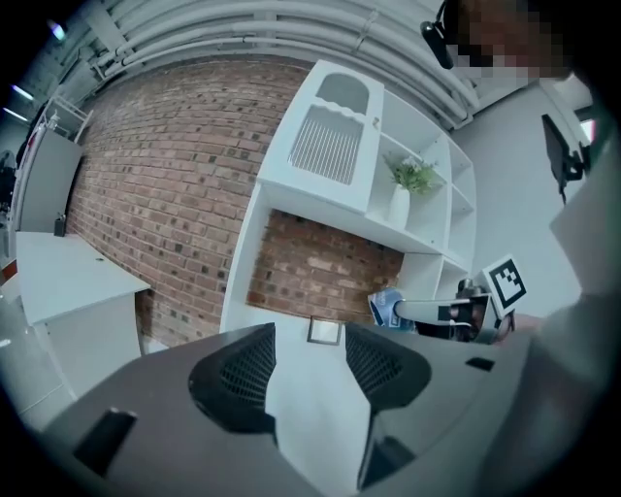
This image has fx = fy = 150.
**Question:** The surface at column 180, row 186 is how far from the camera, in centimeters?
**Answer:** 58.5

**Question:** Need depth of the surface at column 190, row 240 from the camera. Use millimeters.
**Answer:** 604

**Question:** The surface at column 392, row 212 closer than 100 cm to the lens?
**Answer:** Yep

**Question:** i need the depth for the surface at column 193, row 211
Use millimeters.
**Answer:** 603

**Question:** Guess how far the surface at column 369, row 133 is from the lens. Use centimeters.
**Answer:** 38.2

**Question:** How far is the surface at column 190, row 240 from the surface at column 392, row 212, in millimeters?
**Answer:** 903

